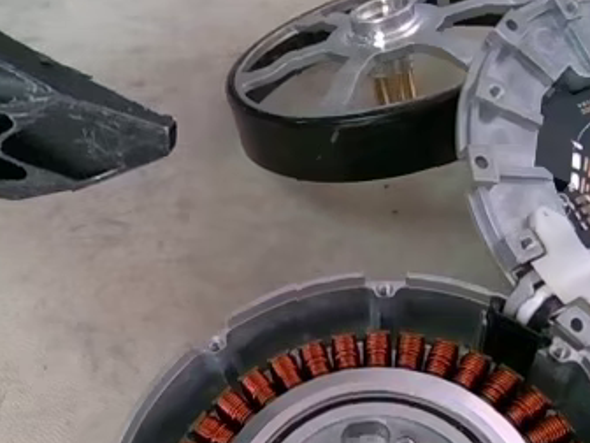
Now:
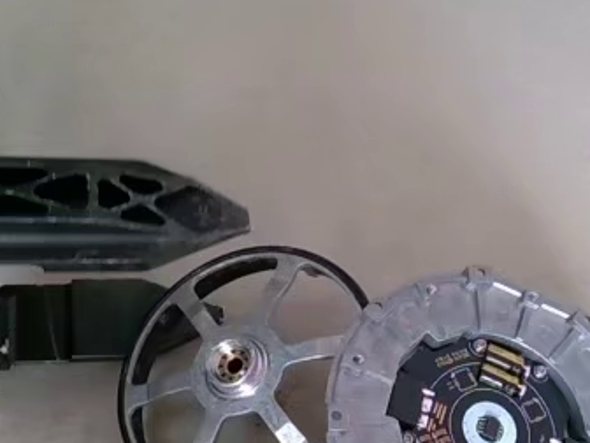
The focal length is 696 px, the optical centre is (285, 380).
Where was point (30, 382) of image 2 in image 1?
hidden
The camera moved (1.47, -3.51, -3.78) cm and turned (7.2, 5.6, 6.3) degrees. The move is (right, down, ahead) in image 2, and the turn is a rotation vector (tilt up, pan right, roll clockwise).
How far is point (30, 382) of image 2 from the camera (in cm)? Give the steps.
Same point in image 1: hidden, so can't triangulate
Depth by eye ~ 23.3 cm
